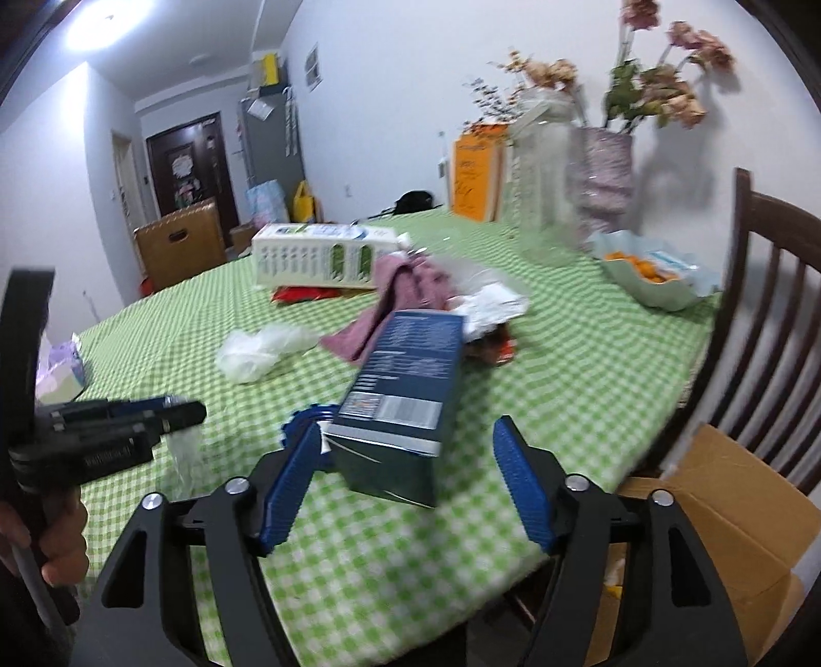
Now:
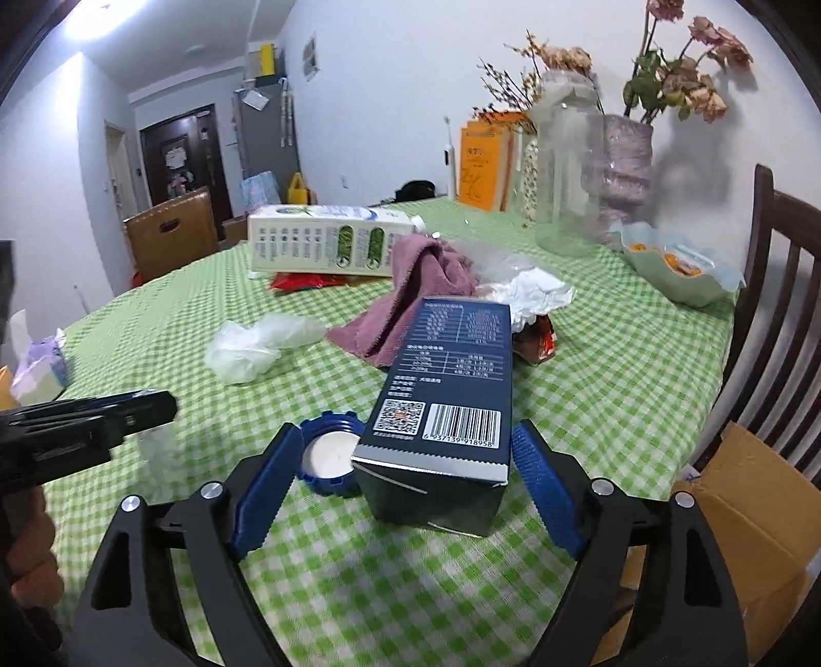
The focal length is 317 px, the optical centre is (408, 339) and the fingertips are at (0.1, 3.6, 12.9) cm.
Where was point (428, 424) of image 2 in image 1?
[382, 409]
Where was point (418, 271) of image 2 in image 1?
[394, 287]
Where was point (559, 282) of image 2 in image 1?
[515, 295]
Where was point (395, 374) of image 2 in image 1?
[361, 373]
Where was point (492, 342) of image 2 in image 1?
[445, 348]
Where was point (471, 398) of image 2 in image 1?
[419, 392]
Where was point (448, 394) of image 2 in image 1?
[402, 388]
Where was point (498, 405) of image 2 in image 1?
[441, 397]
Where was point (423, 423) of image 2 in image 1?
[379, 409]
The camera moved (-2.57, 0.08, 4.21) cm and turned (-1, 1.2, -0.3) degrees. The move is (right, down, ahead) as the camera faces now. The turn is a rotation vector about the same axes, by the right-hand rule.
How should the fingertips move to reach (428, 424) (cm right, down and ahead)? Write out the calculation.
Same point in image 1: (382, 409)
Lens distortion: small
With the camera's turn undone = (382, 409) rotated by (1, -1.2, 0.3) degrees = (375, 403)
Shift in x = 375 - 428 = -53 px
Pixels from centre = 375 - 408 = -33 px
Depth = (focal length * move right - pixels from centre * move ahead) / shift = (317 * (-2.57) - (-33) * 4.21) / (-53) = (-814.69 - (-138.93)) / (-53) = -675.76 / (-53) = 12.8 cm
Right of the camera = (x - centre x) * depth / focal length = (428 - 408) * 12.8 / 317 = 0.8 cm
Down from the camera = (y - centre y) * depth / focal length = (424 - 339) * 12.8 / 317 = 3.4 cm
From the fingertips = (right, down, depth) - fingertips = (0.8, 3.4, 12.8) - (0.1, 3.6, 12.9) = (0.7, -0.2, -0.1) cm
Between the fingers? yes
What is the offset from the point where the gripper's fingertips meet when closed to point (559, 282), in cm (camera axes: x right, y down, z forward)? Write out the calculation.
Same point in image 1: (515, 295)
Lens distortion: too large to triangulate
Estimated depth ≈ 20.1 cm
Right of the camera ≈ 10.5 cm
Down from the camera ≈ -3.9 cm
From the fingertips = (right, down, depth) - fingertips = (10.5, -3.9, 20.1) - (0.1, 3.6, 12.9) = (10.4, -7.5, 7.2) cm
Between the fingers? no
